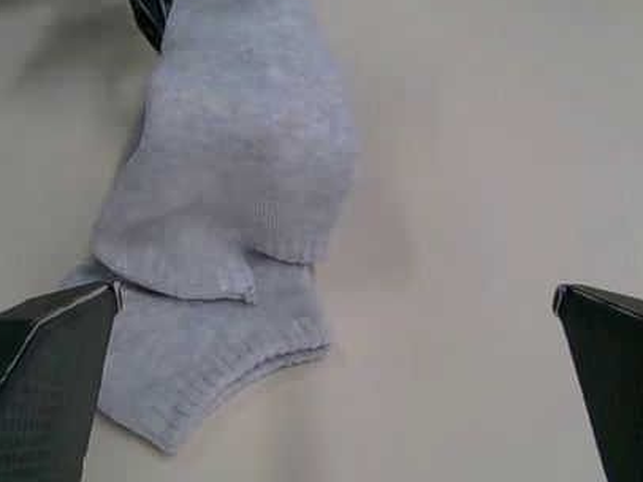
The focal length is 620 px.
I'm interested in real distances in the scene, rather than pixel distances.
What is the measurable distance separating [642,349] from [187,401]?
0.136 meters

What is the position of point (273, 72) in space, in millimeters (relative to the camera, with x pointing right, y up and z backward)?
(-15, 54, -199)

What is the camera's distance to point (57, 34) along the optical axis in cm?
33.4

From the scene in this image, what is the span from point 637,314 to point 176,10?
190 millimetres

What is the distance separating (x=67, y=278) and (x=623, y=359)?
0.595ft

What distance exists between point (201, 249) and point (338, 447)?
0.077 m

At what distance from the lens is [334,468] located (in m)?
0.178

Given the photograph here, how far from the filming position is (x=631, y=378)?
0.081 m

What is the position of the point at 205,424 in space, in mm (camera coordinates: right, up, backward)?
(-34, -54, -181)

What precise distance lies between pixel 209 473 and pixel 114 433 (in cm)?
3.0

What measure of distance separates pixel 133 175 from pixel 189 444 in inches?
3.33

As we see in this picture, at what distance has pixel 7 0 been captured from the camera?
351 mm

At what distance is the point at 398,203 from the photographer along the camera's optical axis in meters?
0.270

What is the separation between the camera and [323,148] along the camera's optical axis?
197 mm

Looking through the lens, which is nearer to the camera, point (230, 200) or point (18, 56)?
point (230, 200)

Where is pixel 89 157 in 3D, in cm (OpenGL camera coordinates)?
(-9.9, 3.5, -26.3)

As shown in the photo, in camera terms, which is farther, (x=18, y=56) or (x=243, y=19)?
(x=18, y=56)

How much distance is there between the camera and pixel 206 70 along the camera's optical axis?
0.649ft

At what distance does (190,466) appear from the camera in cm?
17.2

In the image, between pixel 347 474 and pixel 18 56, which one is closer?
pixel 347 474

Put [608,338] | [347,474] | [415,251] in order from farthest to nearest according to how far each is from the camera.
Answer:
[415,251] > [347,474] > [608,338]

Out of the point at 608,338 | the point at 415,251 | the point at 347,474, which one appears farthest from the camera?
the point at 415,251

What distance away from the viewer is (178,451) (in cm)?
17.4
